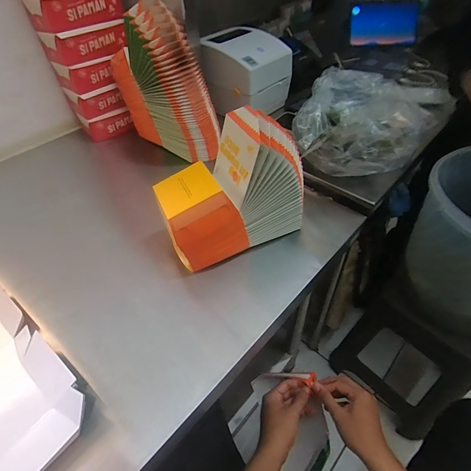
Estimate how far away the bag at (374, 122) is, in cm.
65.8
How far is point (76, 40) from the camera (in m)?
0.707
